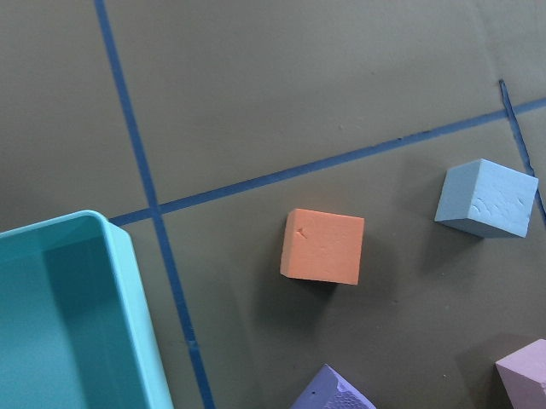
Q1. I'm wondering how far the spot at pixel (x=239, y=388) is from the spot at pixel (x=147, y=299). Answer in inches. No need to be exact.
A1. 5 in.

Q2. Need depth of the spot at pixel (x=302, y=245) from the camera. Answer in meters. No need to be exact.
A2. 0.34 m.

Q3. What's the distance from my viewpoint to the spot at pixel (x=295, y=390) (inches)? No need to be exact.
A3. 15 in.

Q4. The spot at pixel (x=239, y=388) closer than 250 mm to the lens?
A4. Nope.

